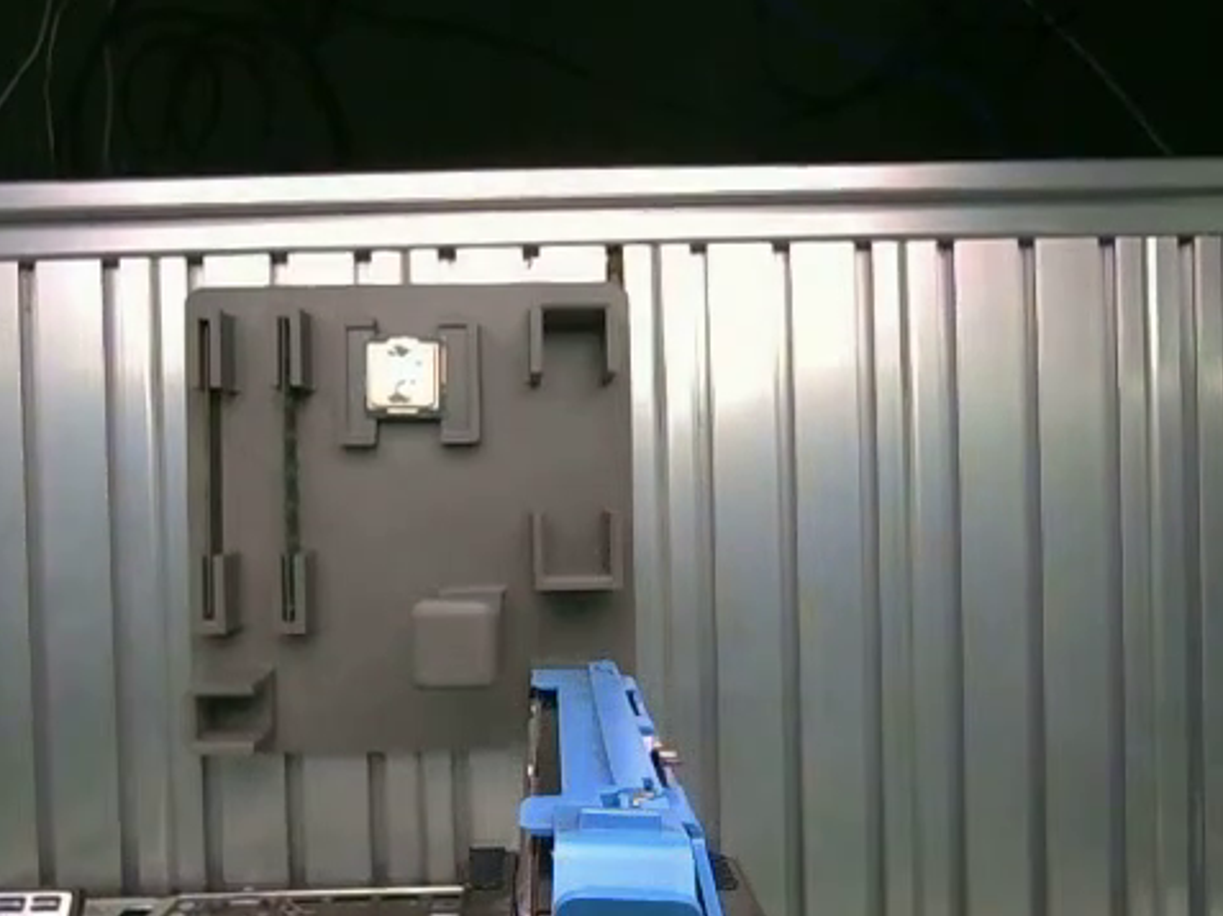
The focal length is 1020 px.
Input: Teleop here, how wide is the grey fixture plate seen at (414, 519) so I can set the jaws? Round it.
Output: 20 cm
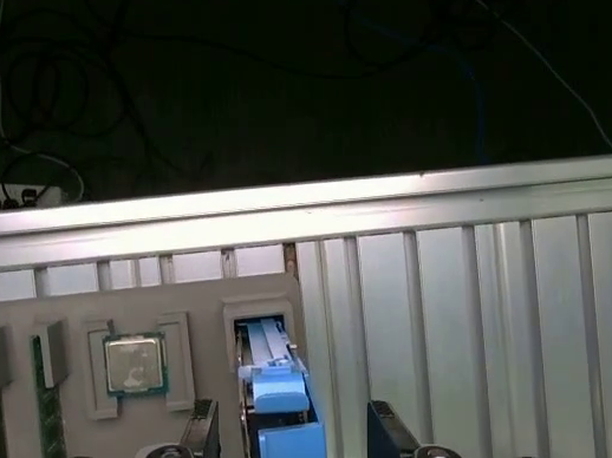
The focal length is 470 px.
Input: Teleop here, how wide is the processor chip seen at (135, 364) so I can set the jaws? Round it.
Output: 4 cm
